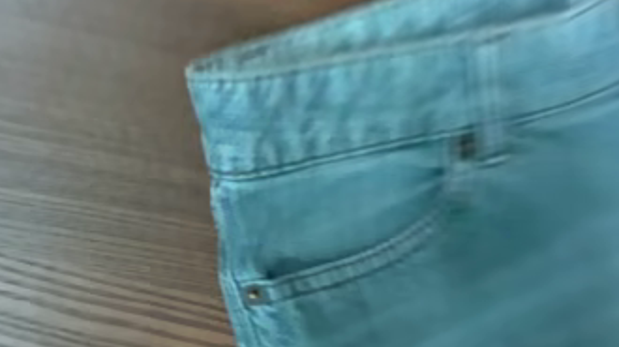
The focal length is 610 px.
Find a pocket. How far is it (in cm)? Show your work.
Location: (321, 222)
Opposite edges: (222, 245), (448, 200)
Size in pixels = √((448 − 222)² + (245 − 200)²) = 230 px
True size ≈ 10.0 cm
Distance from the camera = focal length × true size / size in pixels = 610 × 10.0 / 230 = 26.5 cm
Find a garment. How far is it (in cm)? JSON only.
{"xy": [539, 158], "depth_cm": 26.2}
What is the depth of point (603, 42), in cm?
24.8
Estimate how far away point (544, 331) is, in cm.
28.9
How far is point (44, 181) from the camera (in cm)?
24.7
